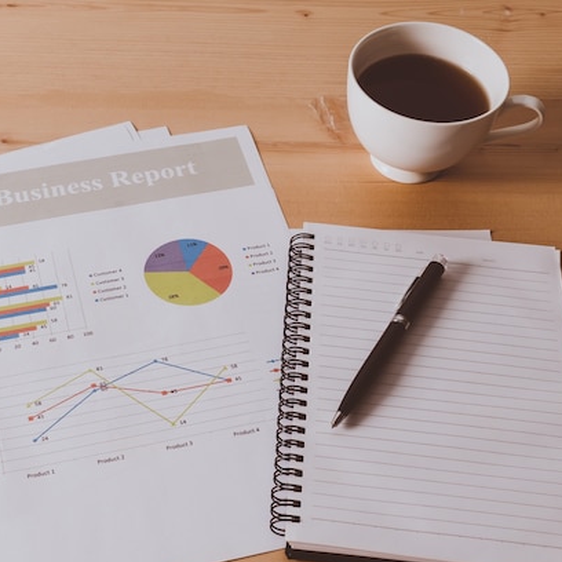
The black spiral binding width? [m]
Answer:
0.015 meters.
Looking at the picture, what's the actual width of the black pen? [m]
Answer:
0.010 meters.
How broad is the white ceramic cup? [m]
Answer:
0.126 meters.
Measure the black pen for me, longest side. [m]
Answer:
0.123 meters.
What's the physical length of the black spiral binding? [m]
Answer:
0.182 meters.
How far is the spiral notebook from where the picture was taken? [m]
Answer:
0.743 meters.
